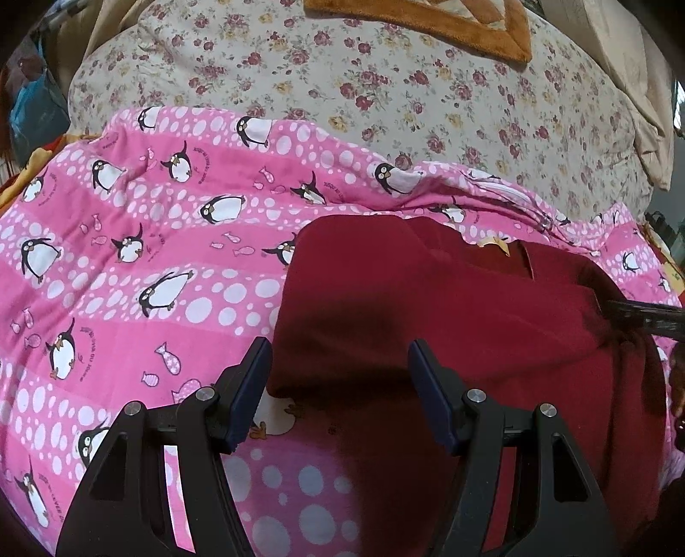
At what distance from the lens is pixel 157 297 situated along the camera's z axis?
0.565 feet

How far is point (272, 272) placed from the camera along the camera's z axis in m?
0.213

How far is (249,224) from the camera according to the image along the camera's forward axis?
0.263 metres

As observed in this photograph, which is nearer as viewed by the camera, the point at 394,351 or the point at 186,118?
the point at 394,351

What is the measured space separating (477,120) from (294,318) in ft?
1.297

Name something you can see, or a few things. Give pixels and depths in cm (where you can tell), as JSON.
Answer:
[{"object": "orange-brown bordered cloth", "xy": [428, 25]}, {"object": "yellow label", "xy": [504, 248], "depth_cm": 28.0}, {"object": "pink penguin-print blanket", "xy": [128, 256], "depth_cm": 21.0}, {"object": "dark red garment", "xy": [428, 300], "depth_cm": 16.7}, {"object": "floral bedspread", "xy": [385, 86], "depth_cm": 29.0}]

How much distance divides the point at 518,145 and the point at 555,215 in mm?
131

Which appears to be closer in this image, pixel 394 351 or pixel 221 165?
pixel 394 351

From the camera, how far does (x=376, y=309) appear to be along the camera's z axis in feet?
0.493

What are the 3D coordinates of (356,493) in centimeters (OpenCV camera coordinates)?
(0.8, 10.3, 9.7)

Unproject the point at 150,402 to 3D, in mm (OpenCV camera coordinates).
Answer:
(-110, 71, 113)

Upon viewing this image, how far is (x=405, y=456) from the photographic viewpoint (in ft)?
0.362

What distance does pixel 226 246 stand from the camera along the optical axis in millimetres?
229

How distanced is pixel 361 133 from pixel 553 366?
336mm

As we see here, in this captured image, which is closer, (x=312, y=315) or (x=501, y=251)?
(x=312, y=315)

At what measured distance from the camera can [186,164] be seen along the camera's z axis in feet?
0.921

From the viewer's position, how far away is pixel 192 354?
5.64 inches

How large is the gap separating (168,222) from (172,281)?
0.120m
